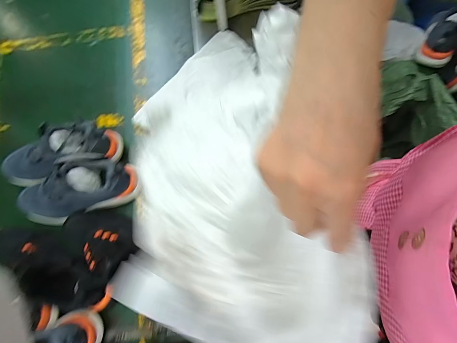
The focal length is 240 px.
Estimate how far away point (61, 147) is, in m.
0.540
